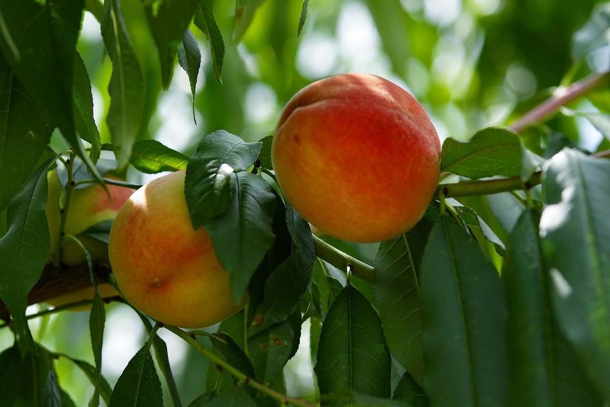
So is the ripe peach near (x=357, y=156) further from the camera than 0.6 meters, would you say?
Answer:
No
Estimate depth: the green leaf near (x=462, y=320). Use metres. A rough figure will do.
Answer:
0.35
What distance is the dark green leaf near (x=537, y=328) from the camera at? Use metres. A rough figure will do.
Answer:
0.33
